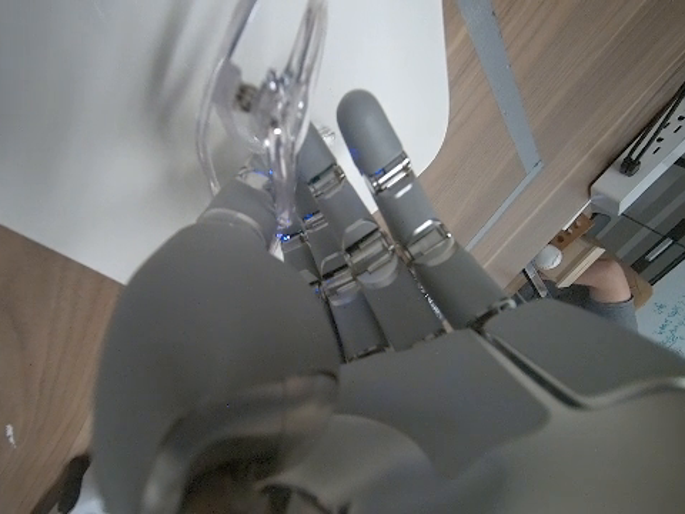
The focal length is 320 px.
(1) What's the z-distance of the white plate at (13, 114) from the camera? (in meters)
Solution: Around 0.093 meters.
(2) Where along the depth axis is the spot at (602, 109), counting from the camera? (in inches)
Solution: 16.1 inches from the camera.
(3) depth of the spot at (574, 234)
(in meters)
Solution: It's roughly 1.066 meters from the lens.
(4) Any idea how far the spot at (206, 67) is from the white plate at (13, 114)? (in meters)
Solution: 0.067 meters
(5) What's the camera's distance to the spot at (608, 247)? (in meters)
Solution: 1.972 meters.
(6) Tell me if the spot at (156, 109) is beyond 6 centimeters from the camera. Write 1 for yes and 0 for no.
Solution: 1
